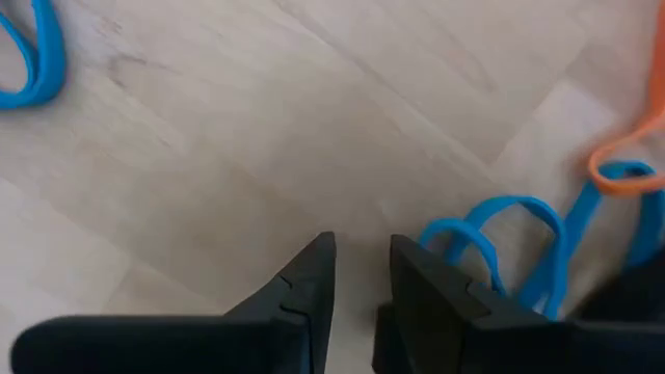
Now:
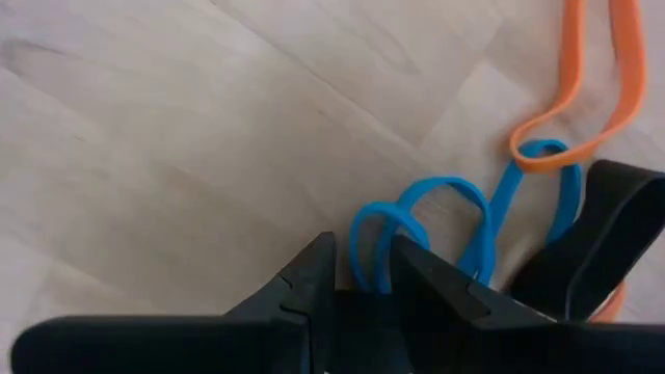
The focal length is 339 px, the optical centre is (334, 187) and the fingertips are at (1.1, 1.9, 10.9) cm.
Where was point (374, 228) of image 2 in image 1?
[442, 244]
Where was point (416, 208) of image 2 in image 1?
[486, 226]
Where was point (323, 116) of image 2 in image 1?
[395, 130]
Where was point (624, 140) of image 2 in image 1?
out of view
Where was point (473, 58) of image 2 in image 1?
[553, 78]
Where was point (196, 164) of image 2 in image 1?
[266, 170]
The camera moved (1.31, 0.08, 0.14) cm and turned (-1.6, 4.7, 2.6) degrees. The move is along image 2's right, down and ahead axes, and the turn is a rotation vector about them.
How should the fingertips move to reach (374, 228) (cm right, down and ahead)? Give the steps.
Match in image 1: (442, 244)
Lens distortion: small
With the camera's turn undone = (442, 244) rotated by (1.6, -4.7, -2.6) degrees = (414, 229)
Disparity in x = 414 − 374 = 40 px
Pixels from centre = 414 − 334 = 80 px
Depth = (focal length × move right − pixels from centre × move ahead) / disparity = (339 × 1.31 − 80 × 0.14) / 40 = (444.09 − 11.2) / 40 = 432.89 / 40 = 10.8 cm
Right of the camera = (x − centre x) × depth / focal length = (374 − 334) × 10.8 / 339 = 1.3 cm
Down from the camera = (y − centre y) × depth / focal length = (228 − 187) × 10.8 / 339 = 1.3 cm
From the fingertips = (right, down, depth) − fingertips = (1.3, 1.3, 10.8) − (1.1, 1.9, 10.9) = (0.2, -0.6, -0.1) cm
Would the fingertips close on that exact spot? yes
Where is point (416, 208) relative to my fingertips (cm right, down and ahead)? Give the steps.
Match in image 1: (486, 226)
Lens distortion: small
With the camera's turn undone = (486, 226) rotated by (1.6, -4.7, -2.6) degrees = (455, 209)
Disparity in x = 455 − 416 = 39 px
Pixels from centre = 455 − 334 = 121 px
Depth = (focal length × move right − pixels from centre × move ahead) / disparity = (339 × 1.31 − 121 × 0.14) / 39 = (444.09 − 16.94) / 39 = 427.15 / 39 = 11.0 cm
Right of the camera = (x − centre x) × depth / focal length = (416 − 334) × 11.0 / 339 = 2.7 cm
Down from the camera = (y − centre y) × depth / focal length = (208 − 187) × 11.0 / 339 = 0.7 cm
From the fingertips = (right, down, depth) − fingertips = (2.7, 0.7, 11.0) − (1.1, 1.9, 10.9) = (1.6, -1.2, 0.1) cm
Would the fingertips close on that exact spot? maybe
